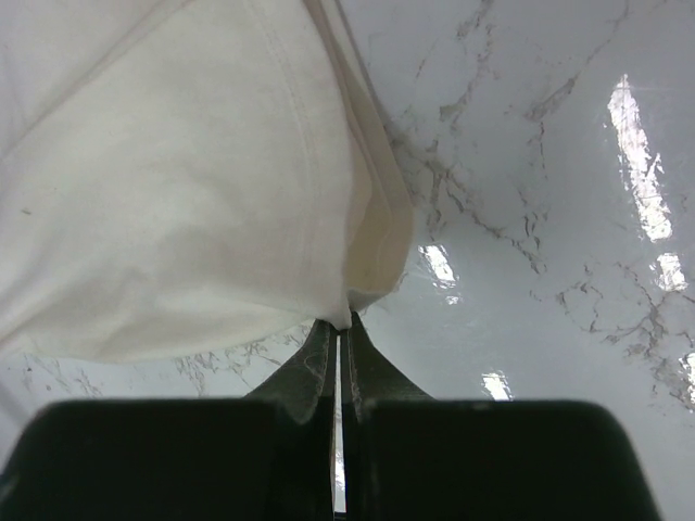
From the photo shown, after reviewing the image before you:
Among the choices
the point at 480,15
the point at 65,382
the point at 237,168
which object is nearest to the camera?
the point at 480,15

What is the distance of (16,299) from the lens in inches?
13.07

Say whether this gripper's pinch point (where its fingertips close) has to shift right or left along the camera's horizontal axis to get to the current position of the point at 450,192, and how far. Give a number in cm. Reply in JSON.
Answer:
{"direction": "right", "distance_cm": 3.9}

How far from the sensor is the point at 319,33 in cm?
14.2

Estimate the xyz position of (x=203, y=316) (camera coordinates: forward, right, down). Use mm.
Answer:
(244, -82, 32)

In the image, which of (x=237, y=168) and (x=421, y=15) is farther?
(x=237, y=168)

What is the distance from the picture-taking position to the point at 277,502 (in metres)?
0.04

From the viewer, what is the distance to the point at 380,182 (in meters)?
0.16

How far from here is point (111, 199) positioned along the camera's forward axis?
0.23m

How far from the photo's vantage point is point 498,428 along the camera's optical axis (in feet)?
0.11

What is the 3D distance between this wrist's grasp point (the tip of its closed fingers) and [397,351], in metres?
0.06

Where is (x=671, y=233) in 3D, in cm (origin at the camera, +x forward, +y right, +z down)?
(12.9, 10.0, -0.8)

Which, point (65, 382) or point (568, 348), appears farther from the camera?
point (65, 382)

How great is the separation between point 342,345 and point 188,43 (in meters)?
0.13

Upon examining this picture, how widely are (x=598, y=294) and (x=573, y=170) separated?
46mm

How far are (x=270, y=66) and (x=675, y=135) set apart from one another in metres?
0.13

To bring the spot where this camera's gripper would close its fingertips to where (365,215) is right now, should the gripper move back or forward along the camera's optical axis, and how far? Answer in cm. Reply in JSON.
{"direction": "forward", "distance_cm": 1.9}

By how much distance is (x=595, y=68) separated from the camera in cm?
11.8

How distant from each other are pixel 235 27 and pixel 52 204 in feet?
0.57

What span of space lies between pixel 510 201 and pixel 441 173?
2.6 centimetres

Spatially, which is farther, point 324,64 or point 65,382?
point 65,382

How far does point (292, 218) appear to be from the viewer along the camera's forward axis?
0.18 m

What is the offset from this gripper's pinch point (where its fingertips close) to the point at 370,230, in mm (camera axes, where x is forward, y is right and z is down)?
(21, 12, -33)

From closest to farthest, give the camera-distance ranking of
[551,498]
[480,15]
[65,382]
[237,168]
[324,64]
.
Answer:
[551,498] → [480,15] → [324,64] → [237,168] → [65,382]

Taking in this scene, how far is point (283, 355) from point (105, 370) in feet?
0.63

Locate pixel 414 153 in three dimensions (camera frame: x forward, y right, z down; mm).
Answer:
(151, 24, -38)

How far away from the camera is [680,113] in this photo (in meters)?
0.12
